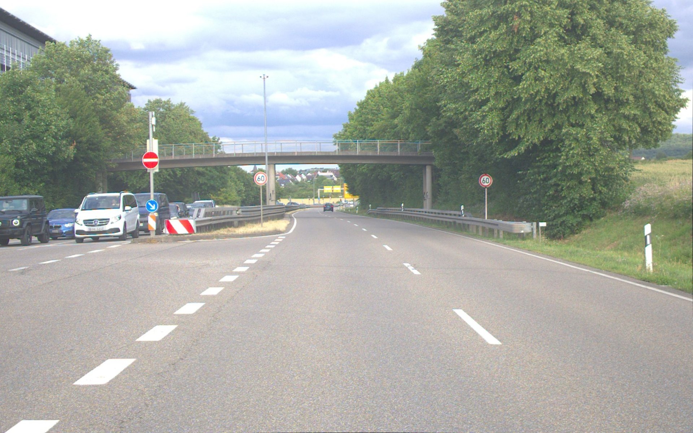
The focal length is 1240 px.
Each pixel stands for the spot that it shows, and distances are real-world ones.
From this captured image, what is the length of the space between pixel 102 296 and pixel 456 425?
1173cm

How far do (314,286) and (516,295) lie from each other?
11.5ft

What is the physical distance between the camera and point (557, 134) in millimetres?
47424

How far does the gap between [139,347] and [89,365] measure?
1288 mm

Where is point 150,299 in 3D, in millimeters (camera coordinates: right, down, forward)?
(-2901, 1306, 18536)

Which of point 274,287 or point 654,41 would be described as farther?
point 654,41

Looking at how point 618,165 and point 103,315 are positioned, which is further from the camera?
point 618,165

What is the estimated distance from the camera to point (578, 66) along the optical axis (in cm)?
4553

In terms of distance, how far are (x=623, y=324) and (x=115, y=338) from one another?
612cm

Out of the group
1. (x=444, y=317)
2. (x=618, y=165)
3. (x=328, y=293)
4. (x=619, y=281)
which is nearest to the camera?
(x=444, y=317)

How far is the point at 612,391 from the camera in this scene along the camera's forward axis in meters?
9.81

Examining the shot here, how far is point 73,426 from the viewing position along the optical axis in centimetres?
820

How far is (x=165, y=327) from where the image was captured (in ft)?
47.3

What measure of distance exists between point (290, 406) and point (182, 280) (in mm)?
13921

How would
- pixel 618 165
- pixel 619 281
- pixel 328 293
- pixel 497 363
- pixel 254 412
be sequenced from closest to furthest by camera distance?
1. pixel 254 412
2. pixel 497 363
3. pixel 328 293
4. pixel 619 281
5. pixel 618 165

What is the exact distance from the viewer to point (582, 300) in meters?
18.5

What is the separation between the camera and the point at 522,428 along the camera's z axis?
8214 millimetres

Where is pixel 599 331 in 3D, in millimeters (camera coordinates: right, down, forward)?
(2942, 1363, 14246)

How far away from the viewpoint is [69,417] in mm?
8488

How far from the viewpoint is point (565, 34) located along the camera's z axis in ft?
149

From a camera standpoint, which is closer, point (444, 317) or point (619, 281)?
point (444, 317)

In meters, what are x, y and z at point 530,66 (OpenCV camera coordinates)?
(6.95, -5.39, 46.22)

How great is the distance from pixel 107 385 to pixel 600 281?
46.8 feet
